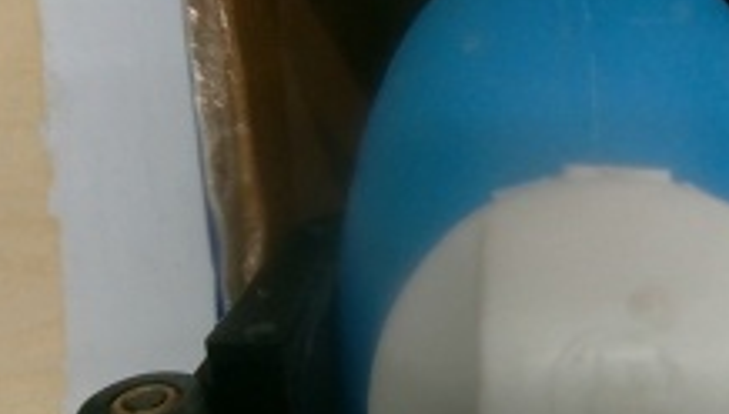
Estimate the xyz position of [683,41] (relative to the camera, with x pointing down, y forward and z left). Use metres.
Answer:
(-0.018, 0.075, -0.035)

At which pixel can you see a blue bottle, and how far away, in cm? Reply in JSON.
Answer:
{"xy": [583, 95], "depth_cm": 7.1}

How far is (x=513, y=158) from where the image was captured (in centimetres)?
6.9

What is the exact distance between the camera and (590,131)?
6.8 centimetres

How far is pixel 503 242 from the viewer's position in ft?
0.204

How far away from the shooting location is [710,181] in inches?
2.56

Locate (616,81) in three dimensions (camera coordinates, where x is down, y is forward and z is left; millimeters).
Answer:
(-13, 71, -26)

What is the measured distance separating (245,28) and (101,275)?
19.5 cm

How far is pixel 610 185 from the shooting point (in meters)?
0.064

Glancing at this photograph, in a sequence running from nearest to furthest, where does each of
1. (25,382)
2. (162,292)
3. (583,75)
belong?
(583,75) < (162,292) < (25,382)

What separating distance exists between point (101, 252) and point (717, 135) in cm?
24.9

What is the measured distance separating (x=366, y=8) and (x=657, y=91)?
12.1cm

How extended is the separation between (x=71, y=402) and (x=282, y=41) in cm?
21.5

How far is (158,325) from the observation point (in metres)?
0.277

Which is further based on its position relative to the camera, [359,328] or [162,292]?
[162,292]

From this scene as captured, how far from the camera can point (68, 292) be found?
28.5cm

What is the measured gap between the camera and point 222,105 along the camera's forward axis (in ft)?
0.335

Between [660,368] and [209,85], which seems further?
[209,85]

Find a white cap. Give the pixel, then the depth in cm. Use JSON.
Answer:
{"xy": [616, 398], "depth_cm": 5.2}
